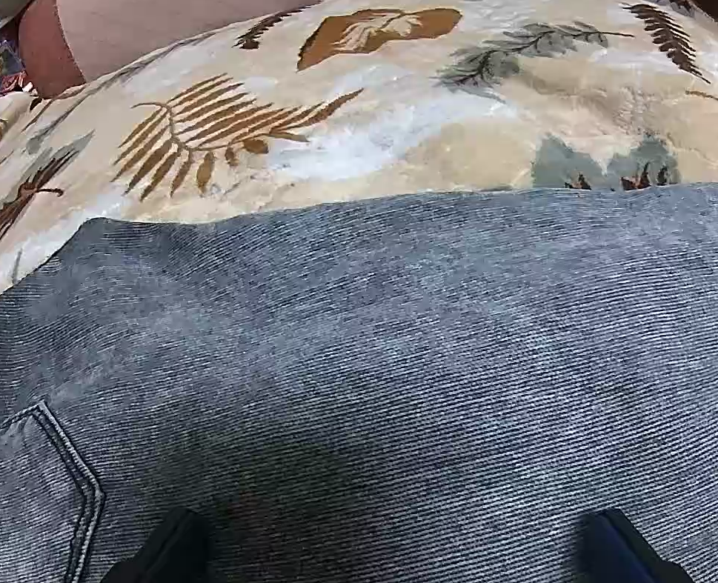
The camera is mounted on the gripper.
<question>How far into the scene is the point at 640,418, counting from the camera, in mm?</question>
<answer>97 millimeters</answer>
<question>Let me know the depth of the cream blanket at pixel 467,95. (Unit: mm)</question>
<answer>212 millimeters</answer>
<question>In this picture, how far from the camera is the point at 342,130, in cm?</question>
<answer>21.1 centimeters</answer>
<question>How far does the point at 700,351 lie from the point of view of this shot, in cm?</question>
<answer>10.6 centimeters</answer>
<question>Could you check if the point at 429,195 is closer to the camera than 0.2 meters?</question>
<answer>yes</answer>
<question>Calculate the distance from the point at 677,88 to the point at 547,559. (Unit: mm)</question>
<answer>229 millimeters</answer>
